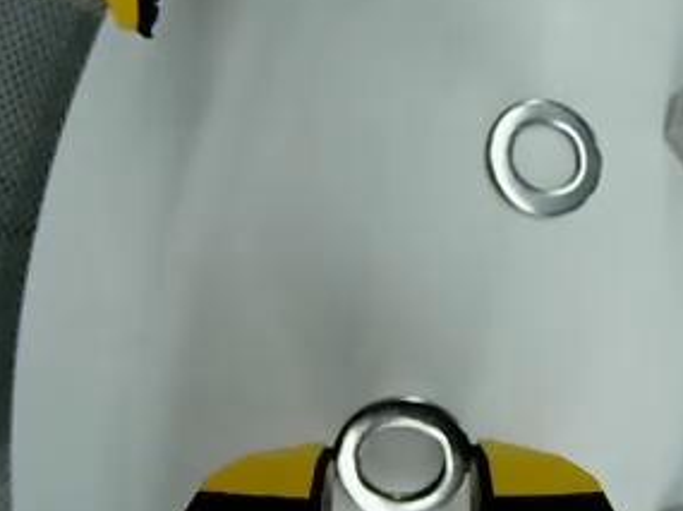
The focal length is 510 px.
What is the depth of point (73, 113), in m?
0.15
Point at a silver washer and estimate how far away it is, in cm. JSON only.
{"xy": [545, 202], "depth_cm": 14.3}
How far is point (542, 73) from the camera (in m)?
0.15
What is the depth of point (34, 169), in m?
0.18
